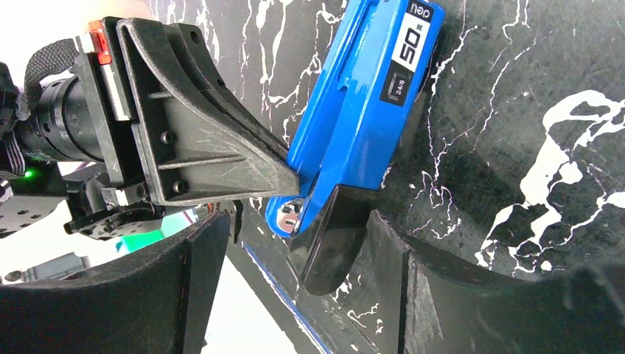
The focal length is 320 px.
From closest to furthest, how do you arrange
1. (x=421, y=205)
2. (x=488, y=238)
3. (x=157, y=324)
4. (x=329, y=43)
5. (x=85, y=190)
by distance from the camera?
1. (x=157, y=324)
2. (x=488, y=238)
3. (x=421, y=205)
4. (x=329, y=43)
5. (x=85, y=190)

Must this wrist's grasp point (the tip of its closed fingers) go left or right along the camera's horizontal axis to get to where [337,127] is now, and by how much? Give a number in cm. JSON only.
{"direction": "right", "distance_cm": 1.9}

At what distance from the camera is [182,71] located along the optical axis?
0.174 meters

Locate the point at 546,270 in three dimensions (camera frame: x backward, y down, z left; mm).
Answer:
(-141, 40, -104)

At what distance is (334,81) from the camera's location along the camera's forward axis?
0.542 ft

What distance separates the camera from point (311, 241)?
14.7 centimetres

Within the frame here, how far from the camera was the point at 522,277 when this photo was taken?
14.9cm

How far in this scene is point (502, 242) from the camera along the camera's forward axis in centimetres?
15.3

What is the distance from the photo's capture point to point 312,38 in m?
0.214

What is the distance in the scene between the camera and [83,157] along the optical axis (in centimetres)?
20.5

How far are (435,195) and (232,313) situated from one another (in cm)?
42.8

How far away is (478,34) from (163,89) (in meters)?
0.157

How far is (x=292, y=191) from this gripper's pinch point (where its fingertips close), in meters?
0.031

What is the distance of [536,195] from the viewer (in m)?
0.136

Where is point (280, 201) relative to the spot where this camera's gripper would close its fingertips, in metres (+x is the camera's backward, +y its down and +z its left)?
(-0.037, -0.005, 0.011)

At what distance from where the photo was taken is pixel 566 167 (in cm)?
12.6

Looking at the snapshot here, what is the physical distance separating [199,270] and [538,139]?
0.468ft

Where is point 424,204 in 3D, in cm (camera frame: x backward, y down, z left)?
(-18.1, 1.4, -6.3)

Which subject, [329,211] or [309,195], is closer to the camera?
[329,211]

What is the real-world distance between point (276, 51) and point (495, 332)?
0.237 meters

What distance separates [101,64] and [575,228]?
23.1cm

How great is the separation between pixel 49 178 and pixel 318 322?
10.05 inches

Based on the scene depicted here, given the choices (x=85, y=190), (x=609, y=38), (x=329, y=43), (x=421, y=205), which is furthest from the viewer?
(x=85, y=190)

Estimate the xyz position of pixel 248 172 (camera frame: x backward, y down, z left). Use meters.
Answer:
(-0.180, -0.005, 0.036)

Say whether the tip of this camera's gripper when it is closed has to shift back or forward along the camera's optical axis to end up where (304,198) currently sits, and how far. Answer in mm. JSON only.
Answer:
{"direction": "forward", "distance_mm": 33}

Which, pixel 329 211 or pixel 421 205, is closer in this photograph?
pixel 329 211
